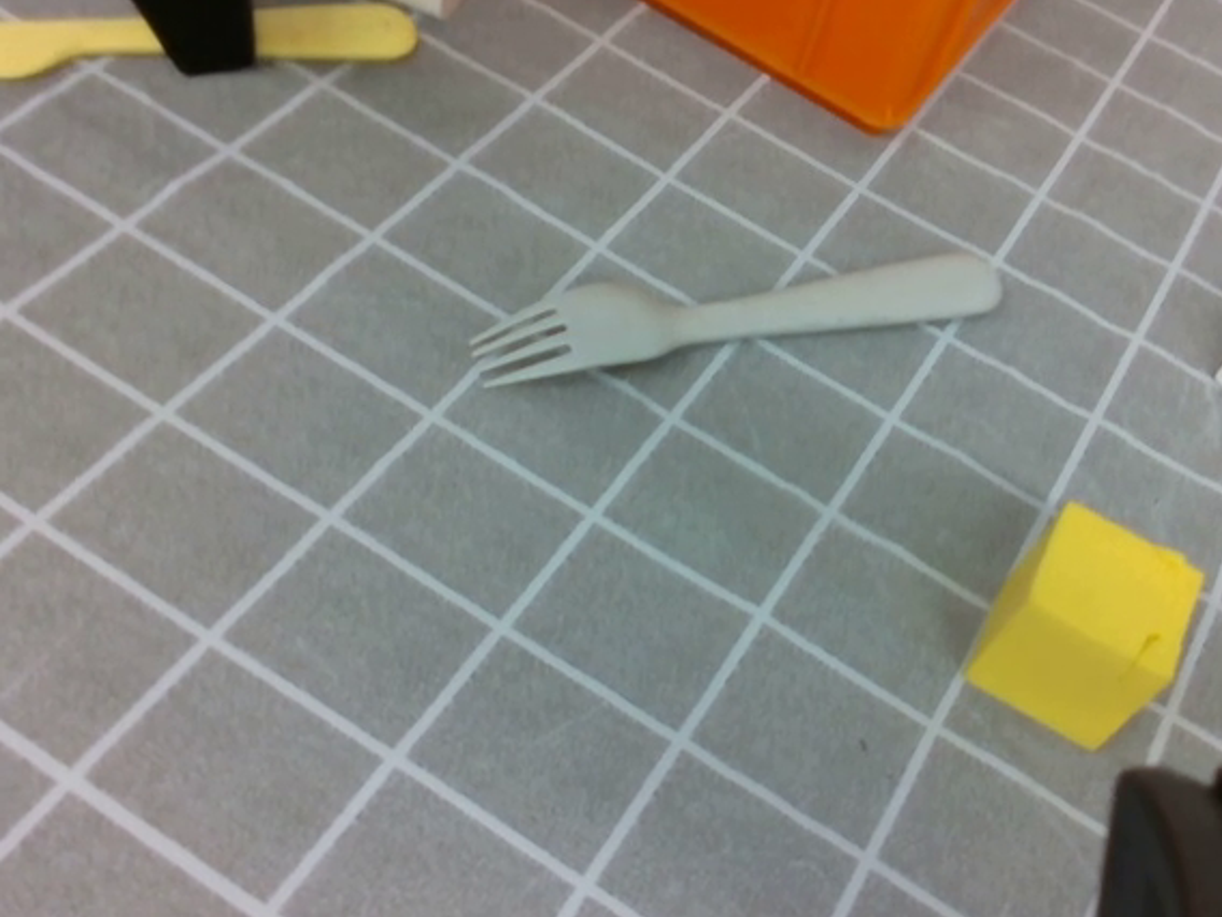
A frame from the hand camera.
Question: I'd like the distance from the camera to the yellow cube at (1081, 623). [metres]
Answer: 0.28 metres.

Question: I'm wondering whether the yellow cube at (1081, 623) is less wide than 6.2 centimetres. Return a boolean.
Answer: True

